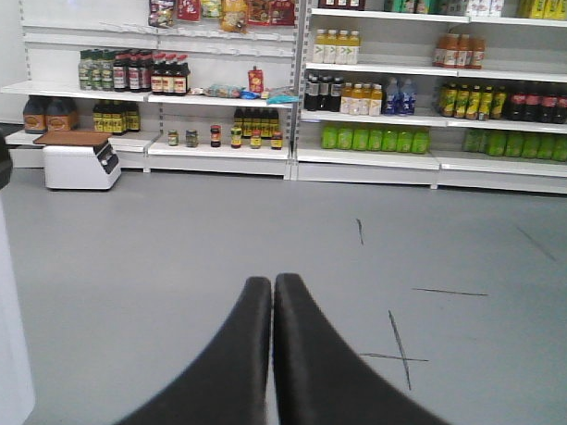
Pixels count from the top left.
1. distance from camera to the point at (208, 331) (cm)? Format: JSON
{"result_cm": 155.3}
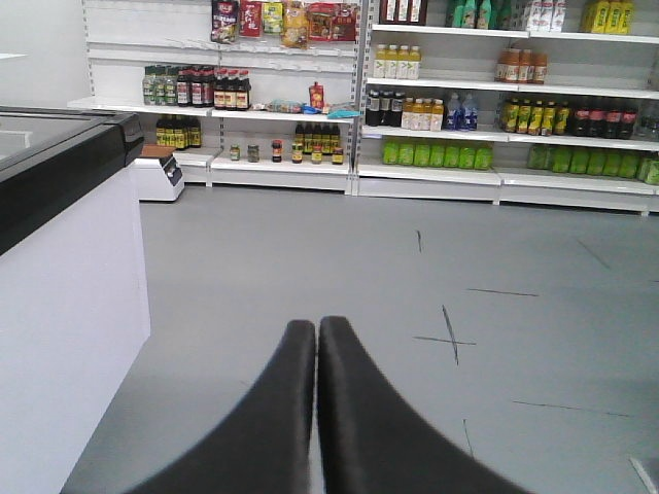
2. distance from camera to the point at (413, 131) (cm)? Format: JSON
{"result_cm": 318.0}
